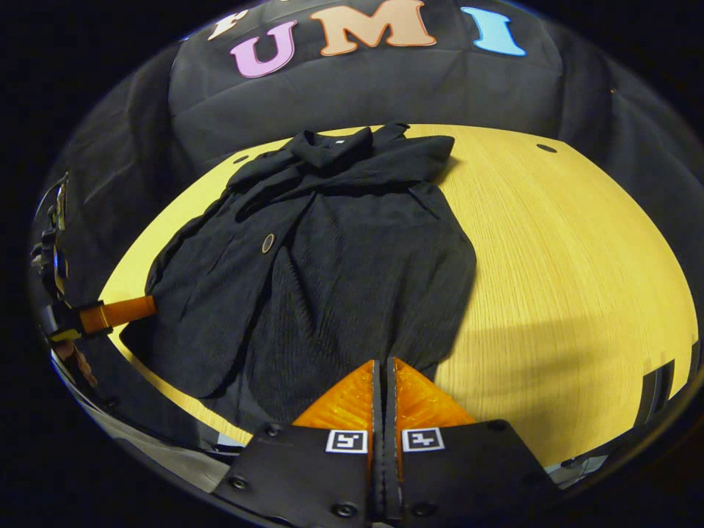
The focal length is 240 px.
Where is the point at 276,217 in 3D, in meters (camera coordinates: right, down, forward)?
(-0.095, -0.068, 0.293)

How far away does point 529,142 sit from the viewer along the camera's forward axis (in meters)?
0.41

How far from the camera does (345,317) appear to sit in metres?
0.17

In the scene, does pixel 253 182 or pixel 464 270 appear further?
pixel 253 182

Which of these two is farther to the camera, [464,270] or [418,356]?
[464,270]

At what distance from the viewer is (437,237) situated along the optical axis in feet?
0.70

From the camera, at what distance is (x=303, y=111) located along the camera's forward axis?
0.65 metres

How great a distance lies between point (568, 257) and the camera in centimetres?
17.0

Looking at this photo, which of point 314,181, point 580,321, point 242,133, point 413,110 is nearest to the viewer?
point 580,321

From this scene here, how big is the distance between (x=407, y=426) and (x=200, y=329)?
209mm

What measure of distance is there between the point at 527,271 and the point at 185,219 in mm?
536

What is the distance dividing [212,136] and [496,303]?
1.11m

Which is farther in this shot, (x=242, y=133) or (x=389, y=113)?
(x=242, y=133)

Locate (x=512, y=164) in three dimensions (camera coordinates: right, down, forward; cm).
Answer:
(26.5, -20.4, 31.7)

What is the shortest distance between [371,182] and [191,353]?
11.53 inches

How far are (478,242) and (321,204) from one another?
0.18 m

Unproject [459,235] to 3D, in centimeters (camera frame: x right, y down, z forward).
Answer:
(9.9, -3.3, 20.8)

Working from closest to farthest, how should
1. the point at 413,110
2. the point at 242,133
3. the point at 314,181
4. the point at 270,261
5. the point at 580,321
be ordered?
1. the point at 580,321
2. the point at 270,261
3. the point at 314,181
4. the point at 413,110
5. the point at 242,133

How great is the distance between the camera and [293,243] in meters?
0.24

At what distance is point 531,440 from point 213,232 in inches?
16.97

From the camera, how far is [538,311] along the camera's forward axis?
0.14m

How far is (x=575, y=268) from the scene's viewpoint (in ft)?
0.52

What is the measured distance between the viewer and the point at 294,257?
22.9 cm
